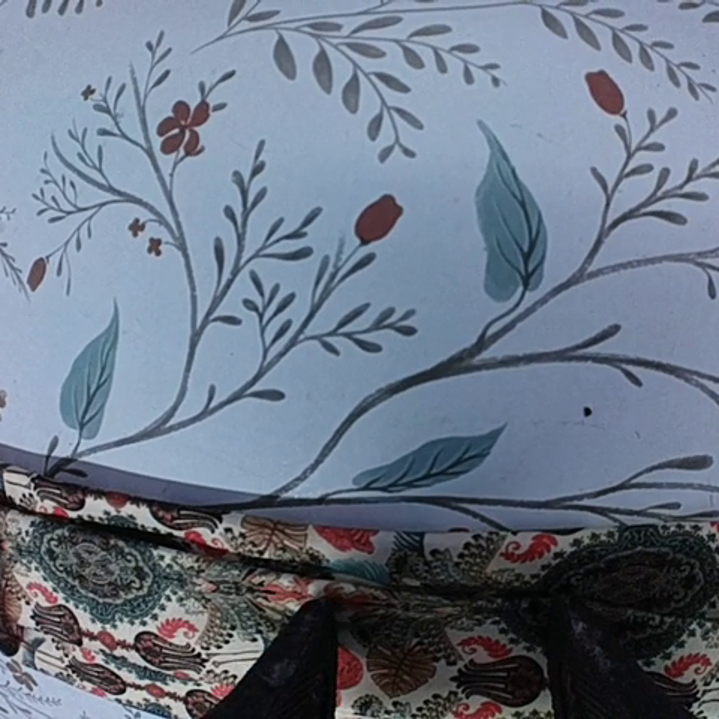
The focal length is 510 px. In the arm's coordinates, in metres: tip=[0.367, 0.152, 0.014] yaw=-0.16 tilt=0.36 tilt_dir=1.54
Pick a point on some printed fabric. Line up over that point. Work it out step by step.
Printed fabric: pixel (144, 602)
Going straight down, the gripper lands at: (441, 616)
Gap right in the image ≈ -0.067 m
Gap up in the image ≈ -0.001 m
Image right, in the arm's axes = (cos(yaw), sin(yaw)) = (cos(-0.16), sin(-0.16)) = (0.987, -0.159)
Image up, in the arm's axes = (-sin(yaw), cos(yaw)) = (0.159, 0.987)
Move = gap right × image right + gap up × image up = -0.067 × (0.987, -0.159) + (-0.001) × (0.159, 0.987) = (-0.066, 0.010) m
Target = tip + move = (0.367, 0.152) + (-0.066, 0.010) = (0.301, 0.162) m
Distance to move = √((-0.066)² + 0.010²) = 0.067 m
Already lined up (within 0.02 m)? 0.067 ≥ 0.02, so no
